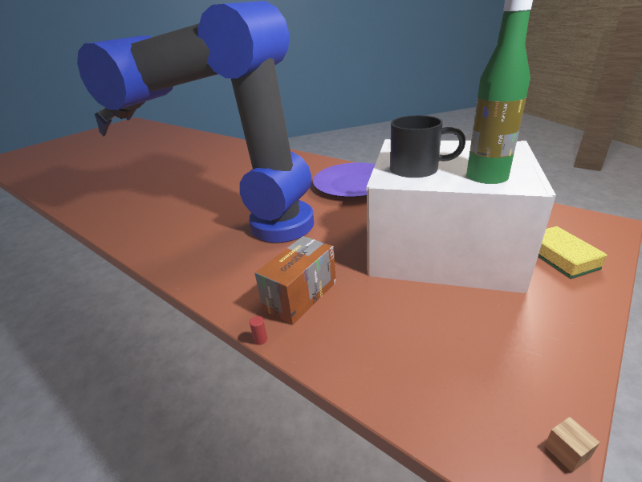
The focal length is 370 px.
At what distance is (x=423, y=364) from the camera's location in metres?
0.487

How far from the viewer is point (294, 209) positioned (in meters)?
0.770

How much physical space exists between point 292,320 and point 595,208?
2.507m

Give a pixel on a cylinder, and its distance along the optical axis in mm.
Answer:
(258, 330), 520 mm

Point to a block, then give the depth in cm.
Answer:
(571, 444), 36.0 cm

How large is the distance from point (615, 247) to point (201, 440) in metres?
1.287

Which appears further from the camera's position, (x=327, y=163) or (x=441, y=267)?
(x=327, y=163)

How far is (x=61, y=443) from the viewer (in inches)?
50.57

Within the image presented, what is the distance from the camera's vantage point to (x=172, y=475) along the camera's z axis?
1167 mm

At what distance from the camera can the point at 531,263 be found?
554 mm

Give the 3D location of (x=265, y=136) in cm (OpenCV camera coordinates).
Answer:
(-10.1, -18.9, 67.3)

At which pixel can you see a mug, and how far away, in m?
(420, 145), 0.548 m

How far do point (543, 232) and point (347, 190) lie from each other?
1.613 ft

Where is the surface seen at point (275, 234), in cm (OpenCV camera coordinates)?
(-9.1, -1.2, 74.8)

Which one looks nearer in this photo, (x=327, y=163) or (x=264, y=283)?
(x=264, y=283)

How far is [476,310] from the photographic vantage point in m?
0.561

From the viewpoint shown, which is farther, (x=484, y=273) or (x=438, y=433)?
(x=484, y=273)

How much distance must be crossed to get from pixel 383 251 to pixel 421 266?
0.221 ft

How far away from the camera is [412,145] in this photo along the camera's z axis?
549 millimetres

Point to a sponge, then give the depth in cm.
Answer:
[570, 253], 61.0 cm

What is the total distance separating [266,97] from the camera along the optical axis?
642 millimetres
